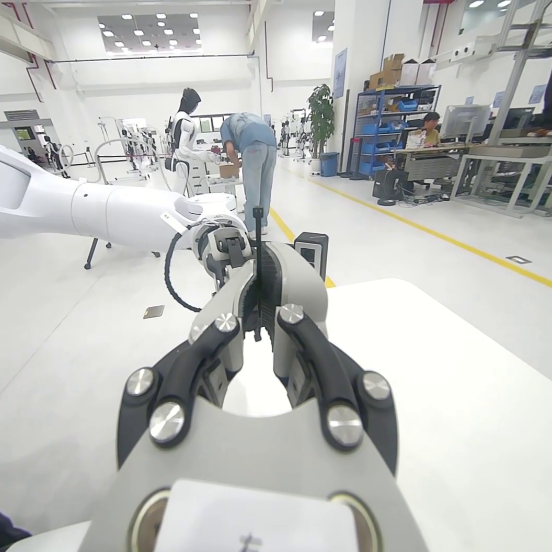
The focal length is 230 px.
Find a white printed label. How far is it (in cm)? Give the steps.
Position in the image: (206, 516)
Edge pixels: (164, 515), (352, 515)
Size in the image = 352 - 164 = 188 px
Physical size ~ 3.6 cm
Distance from the camera = focal length * physical size / size in the image = 230 * 3.6 / 188 = 4.4 cm
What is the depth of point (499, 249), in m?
2.12
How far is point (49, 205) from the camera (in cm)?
31.2
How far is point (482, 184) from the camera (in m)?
3.37
